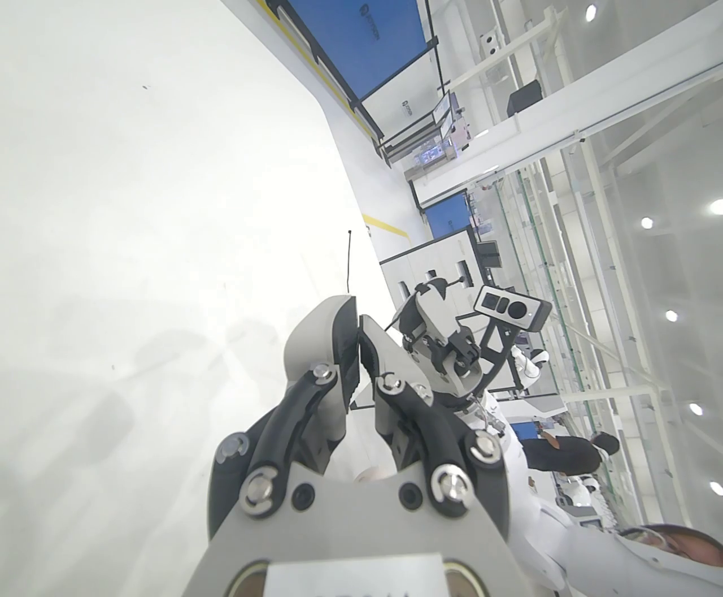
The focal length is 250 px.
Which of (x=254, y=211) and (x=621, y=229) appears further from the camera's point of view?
(x=621, y=229)

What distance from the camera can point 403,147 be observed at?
106.43 inches

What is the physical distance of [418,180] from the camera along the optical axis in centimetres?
301.0

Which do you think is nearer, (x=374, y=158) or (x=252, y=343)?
(x=252, y=343)

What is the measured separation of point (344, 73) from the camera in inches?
79.83

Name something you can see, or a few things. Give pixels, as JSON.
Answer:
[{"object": "zip tie", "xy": [348, 267]}]

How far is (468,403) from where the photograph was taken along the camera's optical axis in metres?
0.250

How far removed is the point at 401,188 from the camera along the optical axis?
3.000 m

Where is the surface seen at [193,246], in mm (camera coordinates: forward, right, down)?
(211, -134, -47)

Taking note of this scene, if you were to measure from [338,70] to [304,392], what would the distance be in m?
2.670

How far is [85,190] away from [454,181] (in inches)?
127.85

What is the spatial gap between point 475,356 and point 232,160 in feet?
1.038

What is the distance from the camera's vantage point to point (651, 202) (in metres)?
2.679

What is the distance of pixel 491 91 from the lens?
125.64 inches

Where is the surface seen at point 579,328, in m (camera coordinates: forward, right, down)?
(3.558, 3.194, 0.372)

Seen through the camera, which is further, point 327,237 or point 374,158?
point 374,158

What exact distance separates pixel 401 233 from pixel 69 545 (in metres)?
2.633

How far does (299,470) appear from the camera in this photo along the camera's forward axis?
0.210 ft
